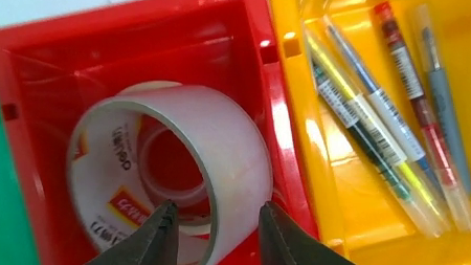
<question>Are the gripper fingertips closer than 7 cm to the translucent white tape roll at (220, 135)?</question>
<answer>yep</answer>
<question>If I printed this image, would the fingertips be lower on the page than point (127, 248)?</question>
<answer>Nope.</answer>
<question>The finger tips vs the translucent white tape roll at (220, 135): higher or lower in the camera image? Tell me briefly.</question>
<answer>The finger tips are lower in the camera image.</answer>
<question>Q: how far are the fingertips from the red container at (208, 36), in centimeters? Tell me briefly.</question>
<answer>The red container at (208, 36) lies roughly 11.2 cm from the fingertips.</answer>
